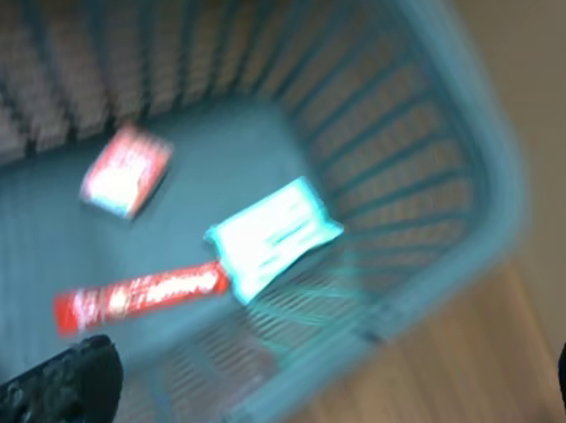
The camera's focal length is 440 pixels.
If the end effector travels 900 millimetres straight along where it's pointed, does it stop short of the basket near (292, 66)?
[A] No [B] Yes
[A] No
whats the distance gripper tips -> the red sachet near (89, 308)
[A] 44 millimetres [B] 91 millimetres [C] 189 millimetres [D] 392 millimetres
[D] 392 millimetres
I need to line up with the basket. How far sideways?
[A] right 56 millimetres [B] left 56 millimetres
[B] left 56 millimetres
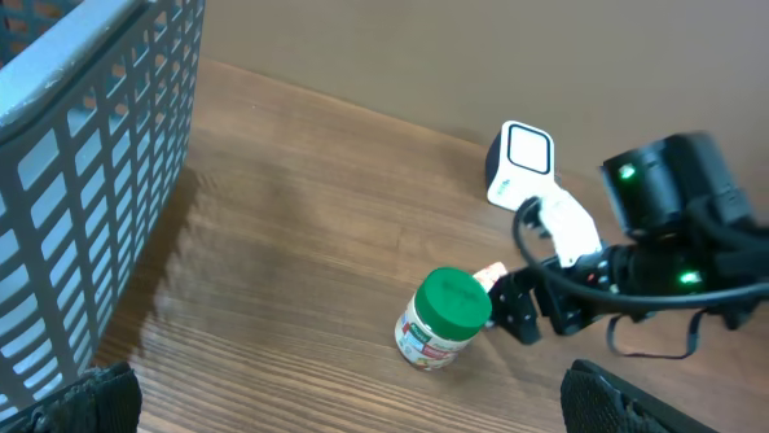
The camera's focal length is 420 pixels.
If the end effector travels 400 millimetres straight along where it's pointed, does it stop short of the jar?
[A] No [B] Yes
[A] No
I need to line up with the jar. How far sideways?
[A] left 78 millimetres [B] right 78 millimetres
[B] right 78 millimetres
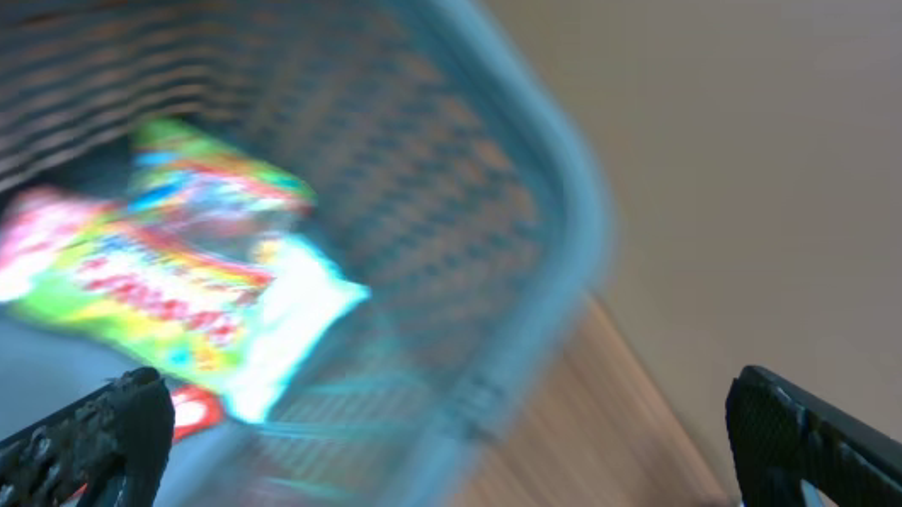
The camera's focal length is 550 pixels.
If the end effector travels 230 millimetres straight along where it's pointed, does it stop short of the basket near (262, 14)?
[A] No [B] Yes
[B] Yes
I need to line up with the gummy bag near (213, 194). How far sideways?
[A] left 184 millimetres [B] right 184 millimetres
[A] left 184 millimetres
